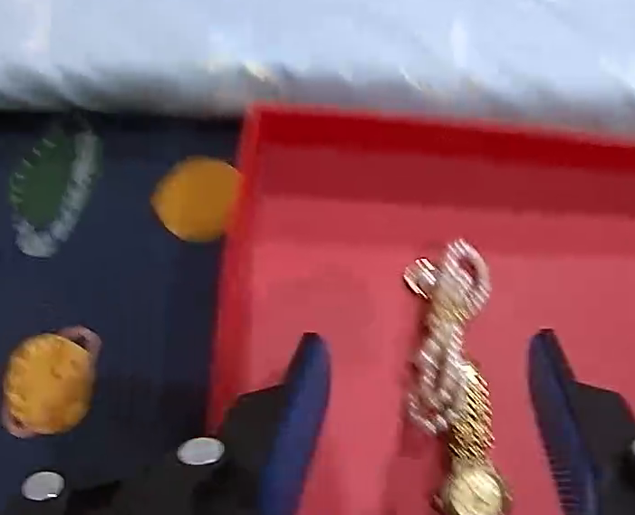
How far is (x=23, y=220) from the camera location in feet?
0.663

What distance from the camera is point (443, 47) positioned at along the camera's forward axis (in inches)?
7.89

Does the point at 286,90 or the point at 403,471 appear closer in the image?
the point at 403,471

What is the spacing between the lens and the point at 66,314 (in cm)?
18.6

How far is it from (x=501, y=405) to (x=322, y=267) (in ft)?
0.255

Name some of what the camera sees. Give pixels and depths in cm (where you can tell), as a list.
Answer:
- navy cloth (1, 318): 18.3 cm
- pearl bracelet (449, 327)
- red tray (517, 141): 17.4 cm
- gold watch (472, 494): 15.5 cm

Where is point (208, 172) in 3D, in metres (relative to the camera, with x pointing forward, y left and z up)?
(0.214, 0.043, 0.032)

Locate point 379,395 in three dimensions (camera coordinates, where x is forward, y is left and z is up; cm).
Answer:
(17.6, -1.9, -4.5)

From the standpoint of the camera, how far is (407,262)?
198mm

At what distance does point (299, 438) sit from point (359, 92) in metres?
0.137

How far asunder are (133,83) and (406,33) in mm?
107

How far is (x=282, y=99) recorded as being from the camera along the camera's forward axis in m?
0.198

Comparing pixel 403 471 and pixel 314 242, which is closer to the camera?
pixel 403 471

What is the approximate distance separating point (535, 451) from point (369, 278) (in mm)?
83

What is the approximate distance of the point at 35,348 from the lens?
179mm

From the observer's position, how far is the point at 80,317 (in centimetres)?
18.5

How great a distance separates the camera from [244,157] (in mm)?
157
